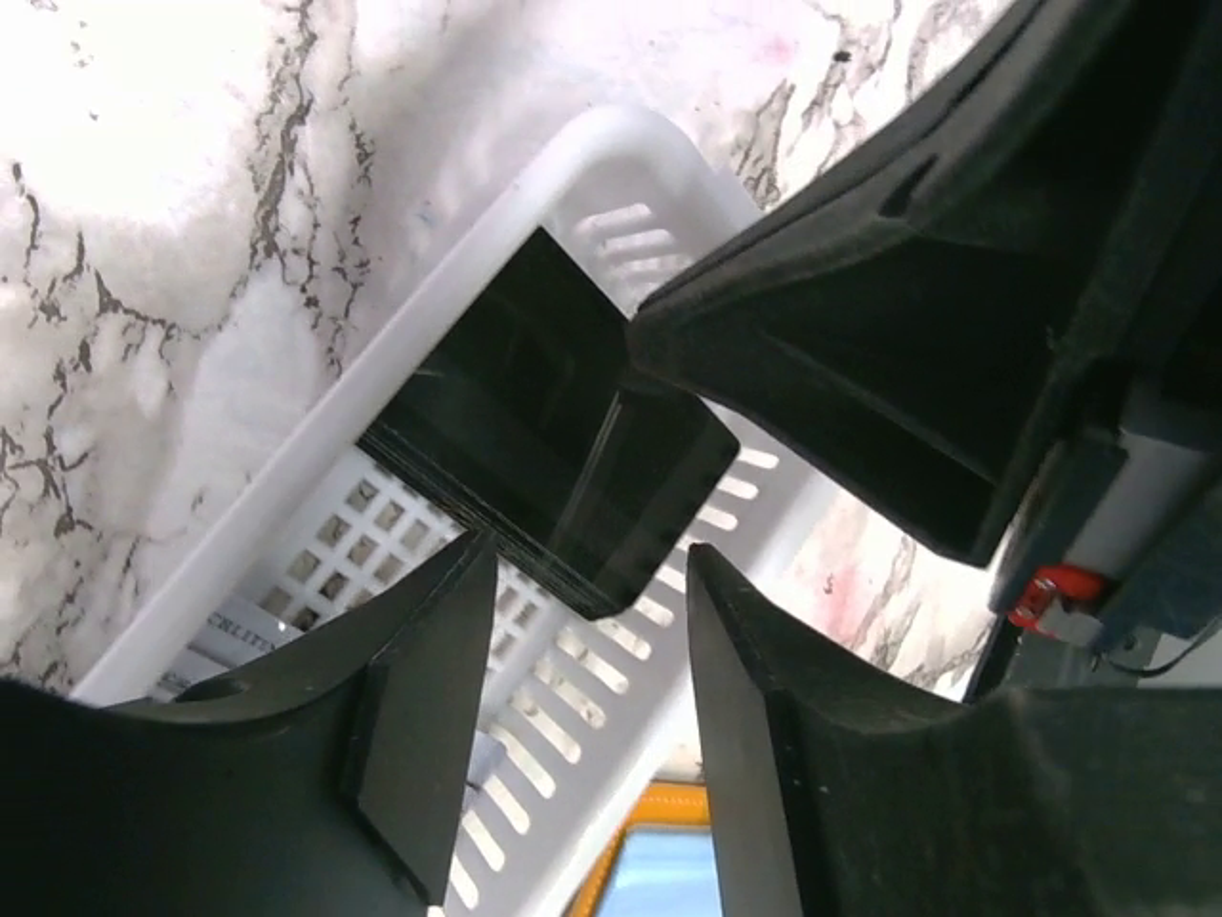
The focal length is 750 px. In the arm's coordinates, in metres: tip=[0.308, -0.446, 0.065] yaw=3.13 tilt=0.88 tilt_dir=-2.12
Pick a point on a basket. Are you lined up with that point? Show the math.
Basket: pixel (583, 698)
Where the gripper would land if lowered vertically: (524, 533)
Gap right in the image ≈ 0.015 m
Gap up in the image ≈ -0.045 m
Image right, in the arm's axes = (cos(yaw), sin(yaw)) = (cos(3.13), sin(3.13)) = (-1.000, 0.012)
Image up, in the arm's axes = (-sin(yaw), cos(yaw)) = (-0.012, -1.000)
Move = gap right * image right + gap up * image up = 0.015 * (-1.000, 0.012) + (-0.045) * (-0.012, -1.000) = (-0.014, 0.045) m
New position = tip + move = (0.308, -0.446) + (-0.014, 0.045) = (0.294, -0.401) m
Distance to move = sqrt((-0.014)^2 + 0.045^2) = 0.047 m
Lined up (within 0.02 m)? 0.047 >= 0.02, so no
